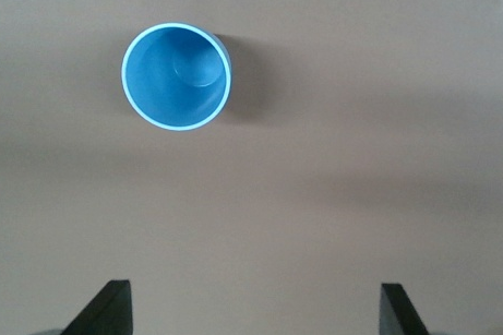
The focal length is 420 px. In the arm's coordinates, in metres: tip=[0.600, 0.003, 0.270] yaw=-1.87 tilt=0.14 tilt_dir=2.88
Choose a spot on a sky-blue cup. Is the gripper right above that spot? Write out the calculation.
Sky-blue cup: pixel (177, 67)
Spot straight below the gripper: (272, 128)
Gap right in the image ≈ -0.091 m
Gap up in the image ≈ 0.063 m
Image right, in the arm's axes = (cos(yaw), sin(yaw)) = (cos(-1.87), sin(-1.87)) = (-0.295, -0.956)
Image up, in the arm's axes = (-sin(yaw), cos(yaw)) = (0.956, -0.295)
Move = gap right * image right + gap up * image up = -0.091 * (-0.295, -0.956) + 0.063 * (0.956, -0.295) = (0.087, 0.068) m
Target = tip + move = (0.600, 0.003) + (0.087, 0.068) = (0.687, 0.071) m
Length of the move = sqrt(0.087^2 + 0.068^2) = 0.110 m
Lined up (within 0.02 m)? 0.110 >= 0.02, so no
